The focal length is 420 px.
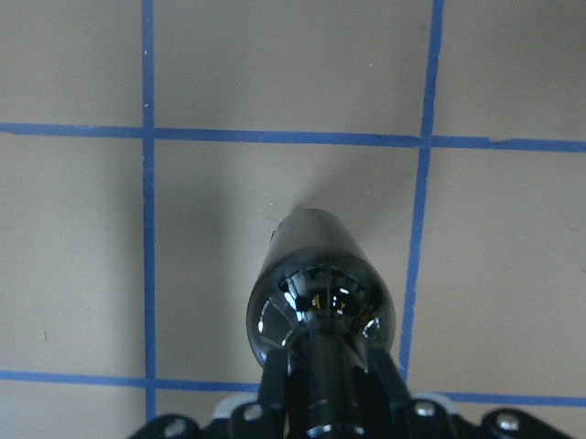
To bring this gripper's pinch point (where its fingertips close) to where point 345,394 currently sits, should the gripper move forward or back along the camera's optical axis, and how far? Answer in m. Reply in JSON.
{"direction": "back", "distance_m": 0.030}

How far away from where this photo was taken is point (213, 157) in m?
0.373

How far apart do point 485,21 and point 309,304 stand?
0.976 feet

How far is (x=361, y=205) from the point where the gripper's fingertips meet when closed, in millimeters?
231

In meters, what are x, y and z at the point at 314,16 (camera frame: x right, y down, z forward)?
(0.013, -0.166, 0.351)

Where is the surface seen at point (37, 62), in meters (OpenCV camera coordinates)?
(-0.226, -0.134, 0.364)

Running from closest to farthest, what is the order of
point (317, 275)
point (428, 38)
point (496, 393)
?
1. point (317, 275)
2. point (428, 38)
3. point (496, 393)

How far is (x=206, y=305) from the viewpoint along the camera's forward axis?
1.298 feet

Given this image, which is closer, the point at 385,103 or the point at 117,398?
the point at 385,103

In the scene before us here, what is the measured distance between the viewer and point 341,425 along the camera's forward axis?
0.378 feet

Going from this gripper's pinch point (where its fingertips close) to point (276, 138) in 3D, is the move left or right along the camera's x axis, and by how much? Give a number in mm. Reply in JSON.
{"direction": "left", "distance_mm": 30}

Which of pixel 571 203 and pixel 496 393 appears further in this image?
pixel 496 393

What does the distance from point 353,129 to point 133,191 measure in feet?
0.668

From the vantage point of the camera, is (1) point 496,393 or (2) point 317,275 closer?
(2) point 317,275

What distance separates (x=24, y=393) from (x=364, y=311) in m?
0.402

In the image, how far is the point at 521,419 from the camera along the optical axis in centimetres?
10.4

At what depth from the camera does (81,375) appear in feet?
1.350

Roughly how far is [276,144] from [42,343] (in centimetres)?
29.7

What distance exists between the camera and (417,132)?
0.363m

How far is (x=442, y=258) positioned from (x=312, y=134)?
16.1 centimetres

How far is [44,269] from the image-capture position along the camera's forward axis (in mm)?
395

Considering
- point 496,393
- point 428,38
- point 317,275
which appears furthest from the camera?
point 496,393

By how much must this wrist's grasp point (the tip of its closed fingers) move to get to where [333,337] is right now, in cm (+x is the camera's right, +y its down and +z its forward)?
(0.3, -1.3, 0.5)

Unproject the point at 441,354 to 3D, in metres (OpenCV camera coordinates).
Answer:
(0.134, 0.129, 0.396)

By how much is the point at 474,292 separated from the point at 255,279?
201mm

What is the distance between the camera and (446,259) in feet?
1.249

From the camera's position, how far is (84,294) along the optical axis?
1.304 ft
